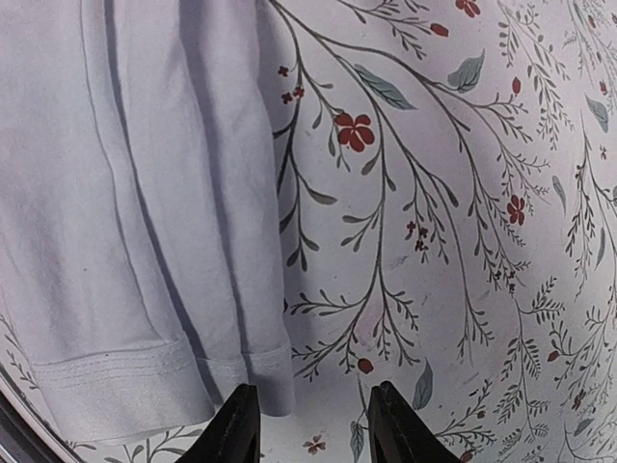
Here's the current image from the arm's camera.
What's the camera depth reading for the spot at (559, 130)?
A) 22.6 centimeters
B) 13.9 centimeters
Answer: B
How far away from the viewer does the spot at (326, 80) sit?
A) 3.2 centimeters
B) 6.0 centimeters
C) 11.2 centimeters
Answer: C
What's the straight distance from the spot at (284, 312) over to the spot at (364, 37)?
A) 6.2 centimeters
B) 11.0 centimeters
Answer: B
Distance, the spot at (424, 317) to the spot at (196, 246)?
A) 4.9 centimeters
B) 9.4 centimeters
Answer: B
